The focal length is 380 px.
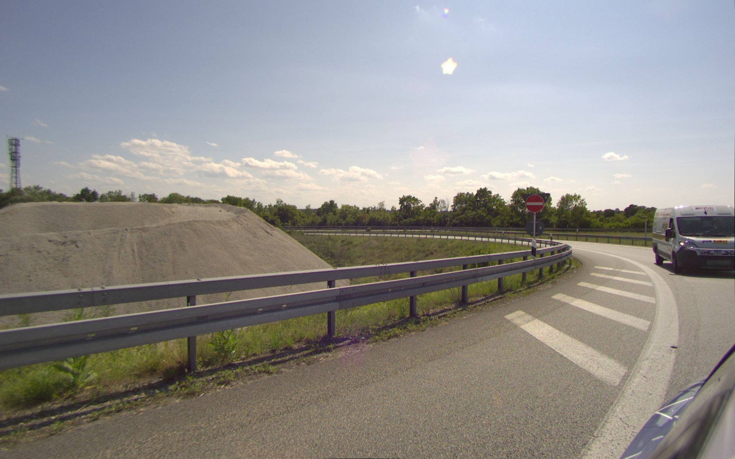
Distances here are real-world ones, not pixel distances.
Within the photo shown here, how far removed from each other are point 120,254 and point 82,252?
8.34 ft

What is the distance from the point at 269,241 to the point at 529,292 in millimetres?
34289

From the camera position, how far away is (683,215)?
46.3ft

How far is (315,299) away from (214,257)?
9840mm

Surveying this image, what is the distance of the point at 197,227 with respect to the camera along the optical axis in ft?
116

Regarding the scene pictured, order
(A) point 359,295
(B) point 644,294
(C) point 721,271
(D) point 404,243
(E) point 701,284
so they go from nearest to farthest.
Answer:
(B) point 644,294 → (E) point 701,284 → (C) point 721,271 → (A) point 359,295 → (D) point 404,243

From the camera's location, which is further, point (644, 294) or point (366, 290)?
point (366, 290)

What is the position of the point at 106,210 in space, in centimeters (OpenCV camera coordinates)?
(-2659, -149, 3952)

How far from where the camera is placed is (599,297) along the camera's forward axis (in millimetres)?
8540

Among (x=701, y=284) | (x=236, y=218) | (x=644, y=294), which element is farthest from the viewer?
(x=236, y=218)

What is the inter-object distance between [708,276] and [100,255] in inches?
1427

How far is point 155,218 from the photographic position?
1639 inches

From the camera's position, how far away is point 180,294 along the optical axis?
2870cm

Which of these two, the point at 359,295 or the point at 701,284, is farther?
the point at 359,295

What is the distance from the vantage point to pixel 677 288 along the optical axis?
9.73m

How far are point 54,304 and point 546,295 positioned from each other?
98.2ft

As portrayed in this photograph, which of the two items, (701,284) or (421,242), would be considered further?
(421,242)

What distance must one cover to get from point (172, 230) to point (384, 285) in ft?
65.2

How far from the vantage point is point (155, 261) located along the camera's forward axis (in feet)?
101

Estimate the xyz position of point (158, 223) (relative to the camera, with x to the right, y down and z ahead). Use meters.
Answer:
(-21.95, -0.13, 40.80)

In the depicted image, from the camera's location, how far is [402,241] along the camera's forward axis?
65594 millimetres

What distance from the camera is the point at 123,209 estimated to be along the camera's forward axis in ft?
133

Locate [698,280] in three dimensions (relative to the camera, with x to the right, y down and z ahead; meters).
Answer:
(9.92, 1.58, 11.24)
